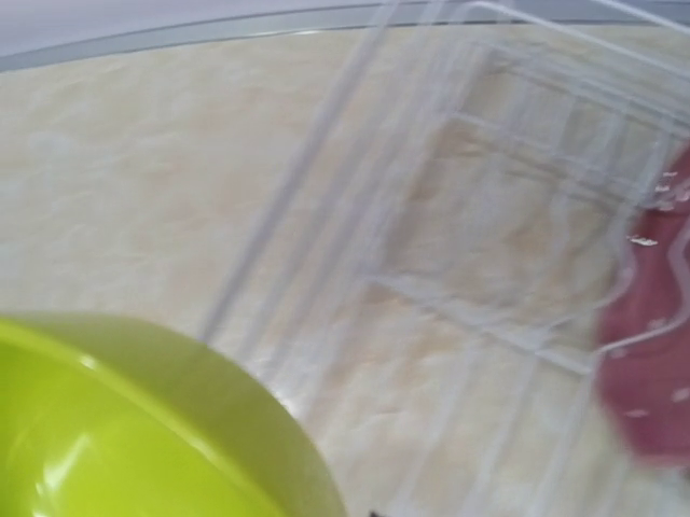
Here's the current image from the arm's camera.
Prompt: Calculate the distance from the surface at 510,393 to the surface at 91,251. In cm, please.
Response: About 26.7cm.

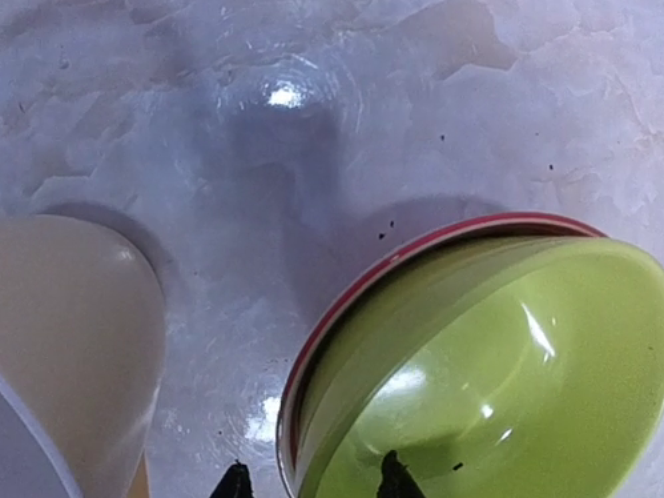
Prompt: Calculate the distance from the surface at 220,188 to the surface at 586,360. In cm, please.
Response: About 13.1cm.

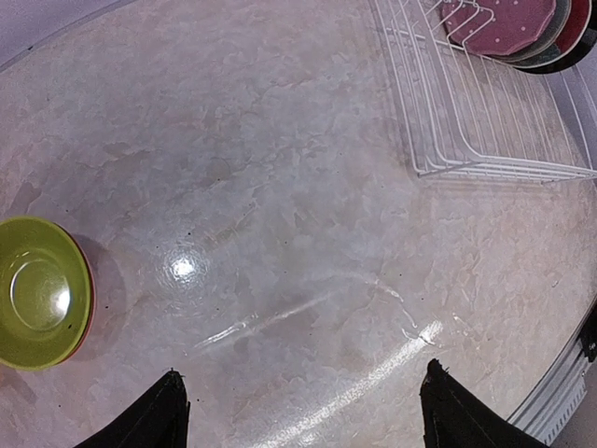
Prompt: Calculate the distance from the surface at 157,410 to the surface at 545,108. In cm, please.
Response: About 64.5cm.

